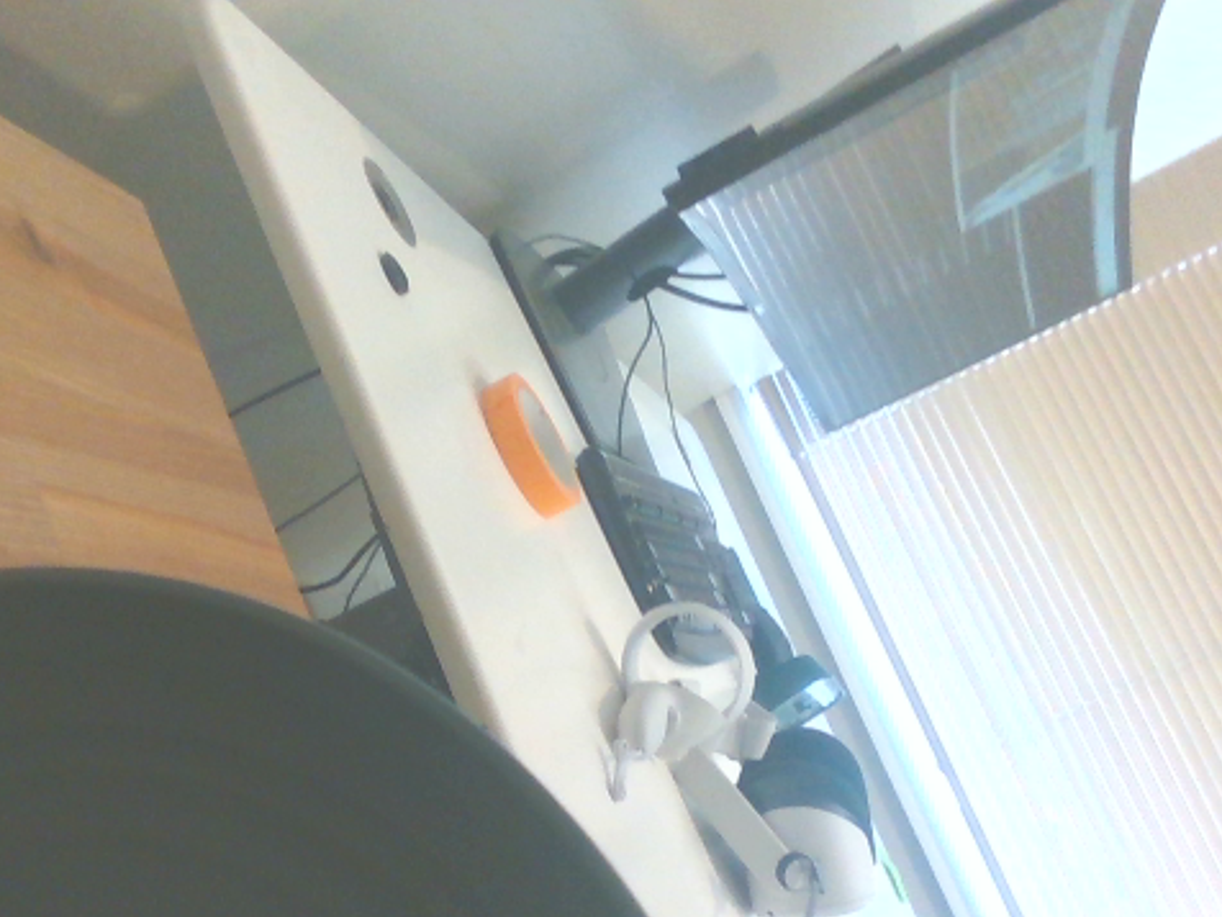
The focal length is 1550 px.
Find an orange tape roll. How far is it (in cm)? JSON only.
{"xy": [535, 443], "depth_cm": 109.7}
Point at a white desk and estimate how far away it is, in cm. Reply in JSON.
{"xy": [414, 381], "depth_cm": 98.2}
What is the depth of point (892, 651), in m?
2.47
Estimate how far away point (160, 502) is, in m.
0.62
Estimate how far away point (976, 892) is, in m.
2.40
